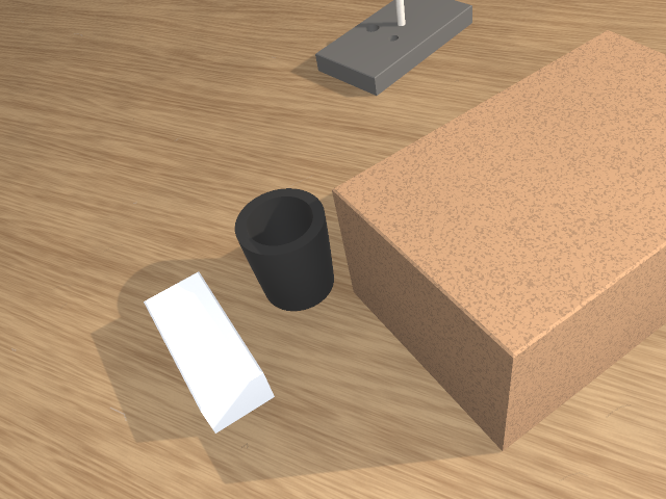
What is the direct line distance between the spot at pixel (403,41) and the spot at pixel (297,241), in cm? 19
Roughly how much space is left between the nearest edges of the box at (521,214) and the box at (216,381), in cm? 5
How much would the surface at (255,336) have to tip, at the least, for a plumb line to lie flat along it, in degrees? 90
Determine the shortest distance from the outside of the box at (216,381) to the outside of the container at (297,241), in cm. 2
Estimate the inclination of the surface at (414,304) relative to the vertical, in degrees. 0
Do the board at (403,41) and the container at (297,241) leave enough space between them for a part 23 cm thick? Nope
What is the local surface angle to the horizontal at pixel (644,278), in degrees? 90
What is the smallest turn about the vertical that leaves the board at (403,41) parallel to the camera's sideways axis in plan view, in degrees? 45
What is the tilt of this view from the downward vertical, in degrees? 42
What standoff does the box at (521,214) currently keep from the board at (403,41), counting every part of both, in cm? 11
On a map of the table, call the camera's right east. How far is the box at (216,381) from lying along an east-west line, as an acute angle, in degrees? 58
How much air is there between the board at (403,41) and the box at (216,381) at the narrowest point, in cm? 16
